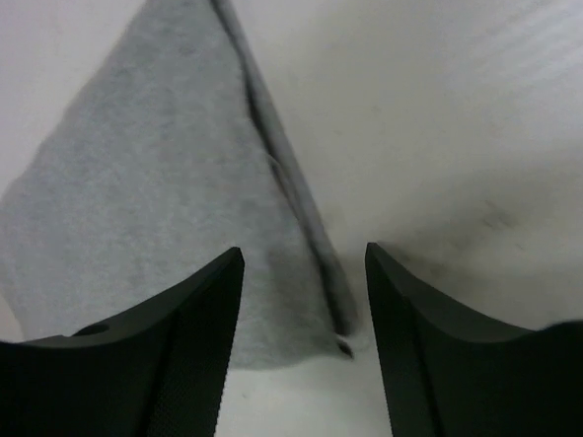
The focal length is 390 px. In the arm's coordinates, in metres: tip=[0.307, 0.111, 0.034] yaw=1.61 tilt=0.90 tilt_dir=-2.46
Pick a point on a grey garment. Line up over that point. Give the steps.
Grey garment: at (152, 180)
Where the gripper would land: (330, 243)
Error right in the image ≈ -0.124 m
Error up in the image ≈ 0.019 m
Image right, in the arm's axes = (cos(yaw), sin(yaw)) = (cos(1.61), sin(1.61)) = (-0.039, 0.999)
Image up, in the arm's axes = (-sin(yaw), cos(yaw)) = (-0.999, -0.039)
Move = error right × image right + error up × image up = -0.124 × (-0.039, 0.999) + 0.019 × (-0.999, -0.039) = (-0.014, -0.125) m
Goal = tip + move = (0.307, 0.111) + (-0.014, -0.125) = (0.293, -0.014) m
Distance to move = √((-0.014)² + (-0.125)²) = 0.126 m
Lined up before moving (within 0.02 m)? 0.126 ≥ 0.02, so no
